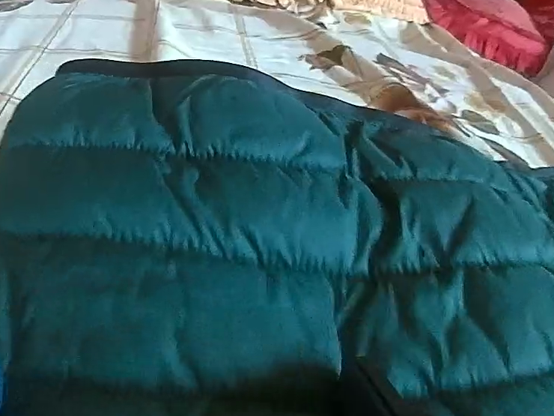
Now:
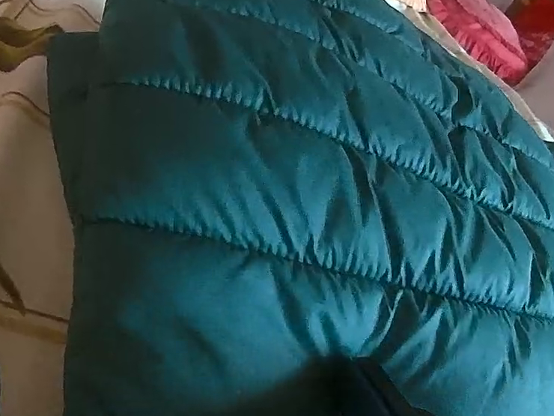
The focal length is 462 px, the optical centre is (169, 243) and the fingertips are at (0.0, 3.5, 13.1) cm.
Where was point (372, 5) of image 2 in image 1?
[266, 126]
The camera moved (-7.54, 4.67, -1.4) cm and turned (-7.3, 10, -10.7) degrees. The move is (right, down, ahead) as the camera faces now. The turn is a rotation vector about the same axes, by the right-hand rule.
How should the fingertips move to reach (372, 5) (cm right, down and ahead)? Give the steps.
Same point in image 1: (266, 126)
Lens distortion: too large to triangulate
Depth by eye ≈ 16.0 cm
Right of the camera ≈ 8.4 cm
Down from the camera ≈ -9.9 cm
From the fingertips = (right, down, depth) - fingertips = (8.4, -9.9, 16.0) - (0.0, 3.5, 13.1) = (8.4, -13.4, 2.9) cm
Between the fingers? no
